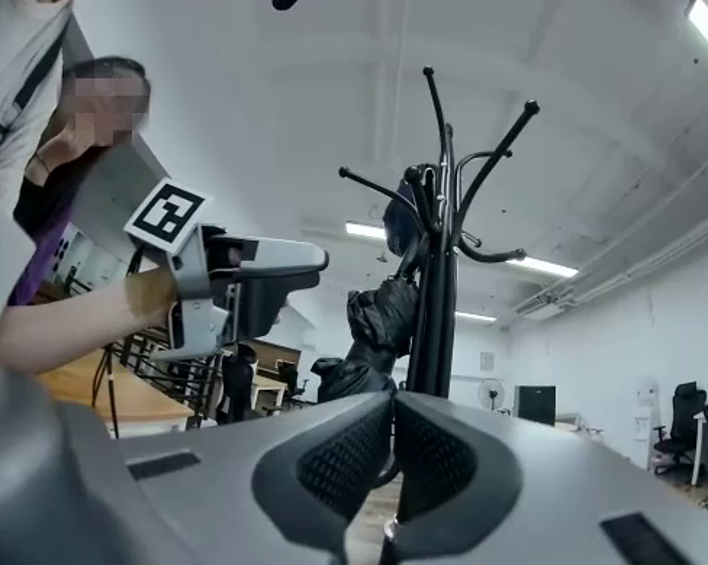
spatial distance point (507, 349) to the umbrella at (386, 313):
256.9 inches
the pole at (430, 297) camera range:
10.9 inches
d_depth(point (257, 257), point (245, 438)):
5.1 inches
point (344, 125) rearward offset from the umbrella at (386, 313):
80.2 inches
